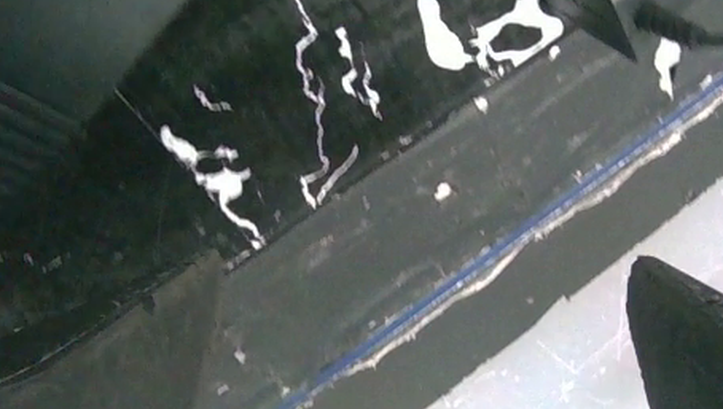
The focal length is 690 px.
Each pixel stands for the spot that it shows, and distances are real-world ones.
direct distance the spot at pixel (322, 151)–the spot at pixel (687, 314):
9.7 centimeters
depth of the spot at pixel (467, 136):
19.7 centimeters
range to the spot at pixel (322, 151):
17.6 centimeters
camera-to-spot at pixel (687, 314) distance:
11.1 centimeters
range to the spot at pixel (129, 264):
16.9 centimeters
